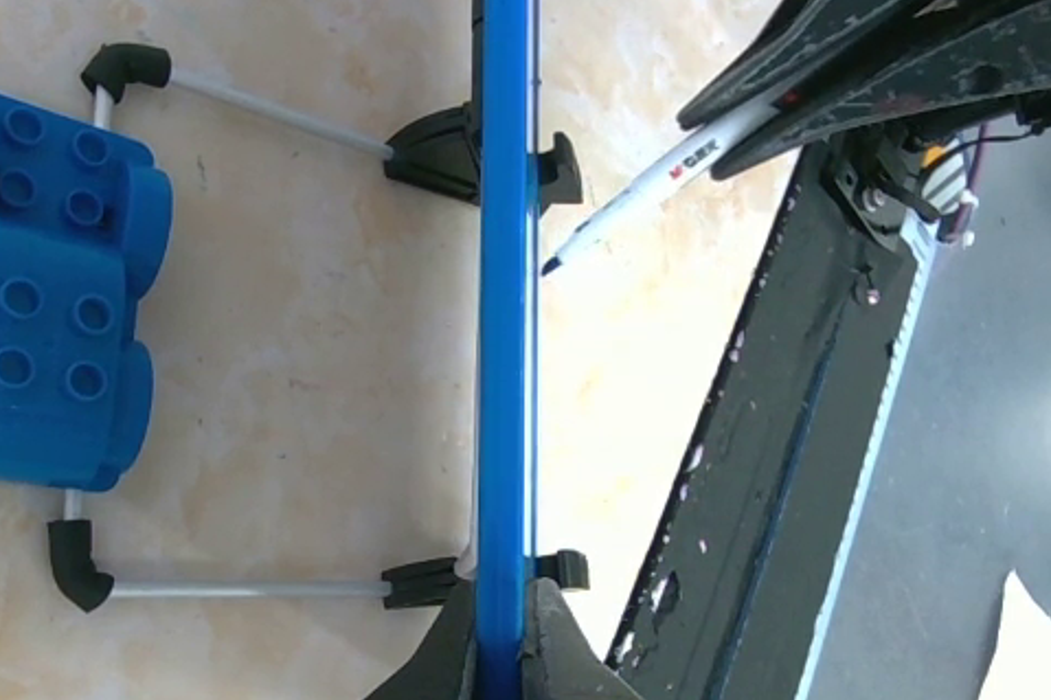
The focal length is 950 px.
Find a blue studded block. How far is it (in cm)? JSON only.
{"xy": [20, 365], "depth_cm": 21.5}
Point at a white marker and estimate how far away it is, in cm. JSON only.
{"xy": [705, 145], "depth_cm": 26.3}
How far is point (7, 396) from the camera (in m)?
0.212
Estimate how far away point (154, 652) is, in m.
0.269
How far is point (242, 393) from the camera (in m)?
0.290
